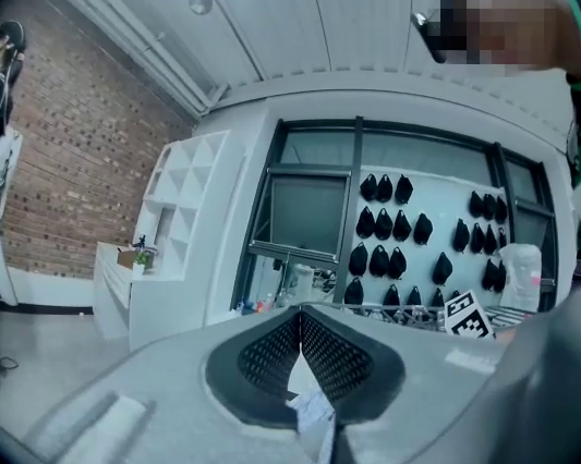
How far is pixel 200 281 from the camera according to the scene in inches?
44.46

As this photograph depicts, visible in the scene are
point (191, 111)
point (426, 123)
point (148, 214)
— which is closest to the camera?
point (148, 214)

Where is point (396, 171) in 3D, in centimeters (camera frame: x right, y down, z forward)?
(100.3, -57.3, 132.8)

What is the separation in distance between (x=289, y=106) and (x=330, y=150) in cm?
68.6

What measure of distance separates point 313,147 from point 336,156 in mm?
303

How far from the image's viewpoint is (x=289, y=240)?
5.686 ft

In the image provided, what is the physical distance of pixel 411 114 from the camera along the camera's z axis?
3.863 ft

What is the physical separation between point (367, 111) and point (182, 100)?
7.114ft

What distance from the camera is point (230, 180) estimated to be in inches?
50.23

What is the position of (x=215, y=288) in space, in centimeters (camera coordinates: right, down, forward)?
(-61.7, 46.3, 126.7)

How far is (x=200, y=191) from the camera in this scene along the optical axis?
129.0 centimetres

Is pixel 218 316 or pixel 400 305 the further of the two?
pixel 218 316

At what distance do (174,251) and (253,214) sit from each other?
2.535 ft

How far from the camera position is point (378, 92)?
1142 mm

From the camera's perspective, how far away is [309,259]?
1.368 metres

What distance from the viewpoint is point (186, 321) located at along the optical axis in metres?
1.022

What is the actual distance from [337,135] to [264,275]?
1.854 meters

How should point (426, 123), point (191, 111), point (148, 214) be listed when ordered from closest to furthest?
point (148, 214), point (426, 123), point (191, 111)

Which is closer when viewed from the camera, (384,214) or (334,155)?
(384,214)

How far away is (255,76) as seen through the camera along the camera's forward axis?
1.448 meters

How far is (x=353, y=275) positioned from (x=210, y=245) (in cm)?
116.4

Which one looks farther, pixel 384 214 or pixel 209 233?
pixel 384 214

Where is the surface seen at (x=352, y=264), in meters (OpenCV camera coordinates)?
(0.494, 0.262, 1.251)
